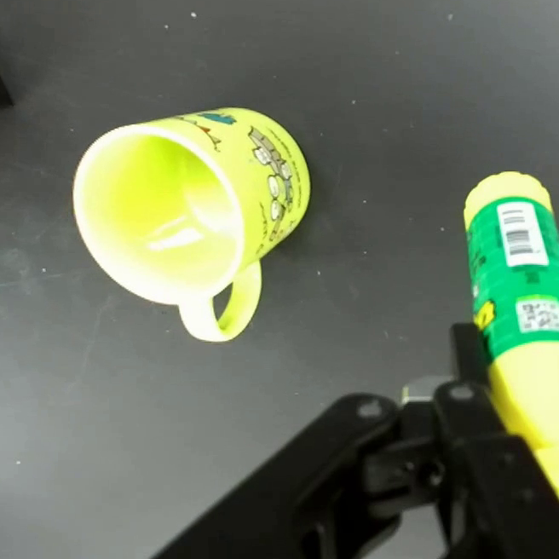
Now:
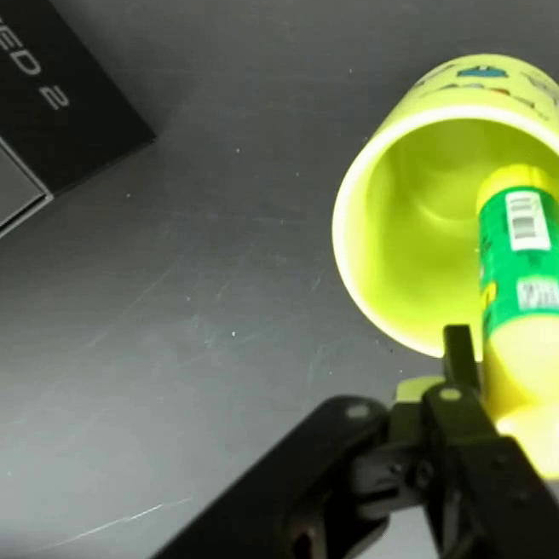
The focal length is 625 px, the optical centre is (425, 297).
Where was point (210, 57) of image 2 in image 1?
[64, 59]
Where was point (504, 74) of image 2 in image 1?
[236, 122]
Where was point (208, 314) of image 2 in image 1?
[26, 250]
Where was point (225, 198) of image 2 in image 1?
[56, 163]
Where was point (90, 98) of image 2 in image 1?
out of view
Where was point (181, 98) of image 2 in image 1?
[37, 81]
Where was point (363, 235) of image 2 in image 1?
[108, 200]
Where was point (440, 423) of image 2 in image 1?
on the gripper
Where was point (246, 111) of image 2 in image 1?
[83, 103]
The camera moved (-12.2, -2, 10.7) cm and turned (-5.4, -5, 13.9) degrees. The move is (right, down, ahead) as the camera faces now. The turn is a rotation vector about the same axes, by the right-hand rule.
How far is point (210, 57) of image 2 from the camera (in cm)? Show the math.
Match in image 1: (64, 59)
Lens distortion: small
Without the rotation = (64, 59) rotated by (5.4, 5, -13.9) degrees = (71, 91)
Shift in x = 71 - 210 = -139 px
Pixels from centre = 71 - 425 = -354 px
Depth = (focal length * move right - pixels from centre * move ahead) / shift = (625 * (-12.2) - (-354) * 10.7) / (-139) = (-7625 - (-3787.8)) / (-139) = -3837.2 / (-139) = 27.6 cm
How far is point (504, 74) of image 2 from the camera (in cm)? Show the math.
Match in image 1: (236, 122)
Lens distortion: small
Without the rotation = (236, 122) rotated by (5.4, 5, -13.9) degrees = (246, 107)
Shift in x = 246 - 504 = -258 px
Pixels from centre = 246 - 425 = -179 px
Depth = (focal length * move right - pixels from centre * move ahead) / shift = (625 * (-12.2) - (-179) * 10.7) / (-258) = (-7625 - (-1915.3)) / (-258) = -5709.7 / (-258) = 22.1 cm
